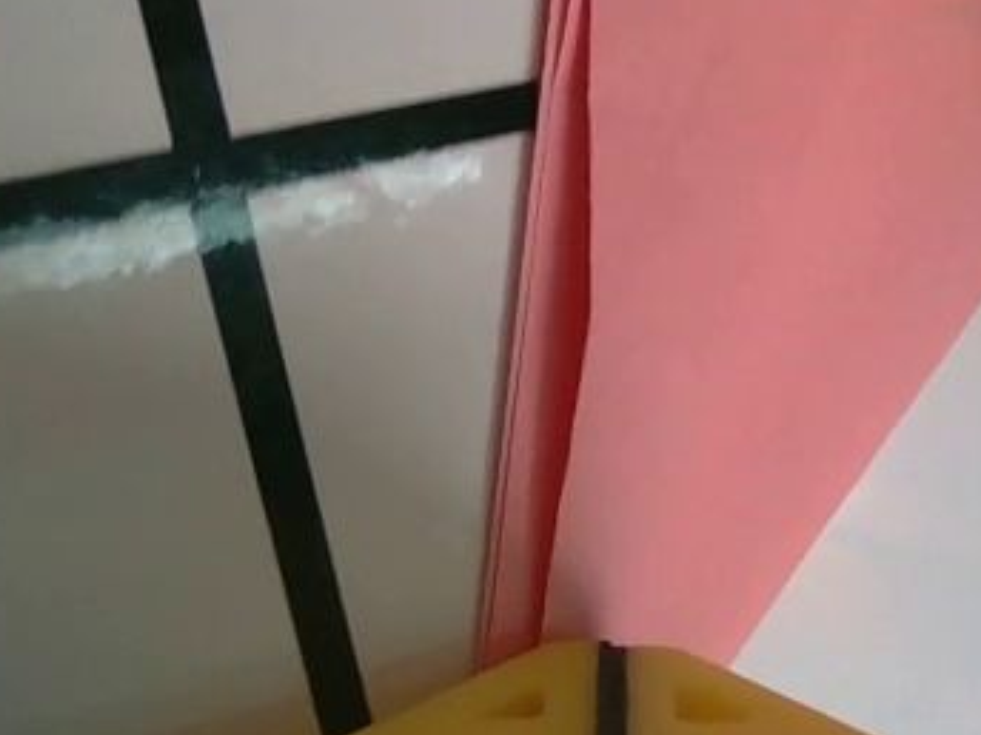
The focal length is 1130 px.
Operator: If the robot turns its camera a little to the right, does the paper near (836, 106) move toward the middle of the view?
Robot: yes
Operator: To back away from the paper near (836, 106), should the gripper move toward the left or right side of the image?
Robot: left
